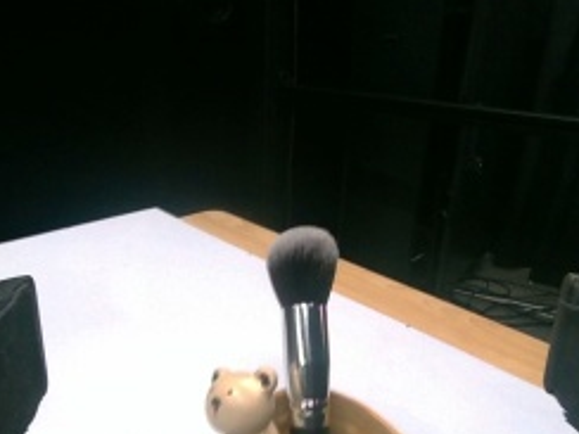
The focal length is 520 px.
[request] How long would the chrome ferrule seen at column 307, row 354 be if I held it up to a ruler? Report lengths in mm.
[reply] 50 millimeters
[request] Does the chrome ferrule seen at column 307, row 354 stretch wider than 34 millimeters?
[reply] No
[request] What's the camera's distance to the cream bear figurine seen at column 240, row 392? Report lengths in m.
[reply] 0.192 meters
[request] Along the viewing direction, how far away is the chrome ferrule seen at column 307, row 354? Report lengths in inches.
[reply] 8.4 inches
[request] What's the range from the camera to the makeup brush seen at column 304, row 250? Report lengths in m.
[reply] 0.223 meters
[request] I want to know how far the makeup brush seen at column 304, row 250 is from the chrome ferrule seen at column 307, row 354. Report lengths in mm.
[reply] 44 millimeters
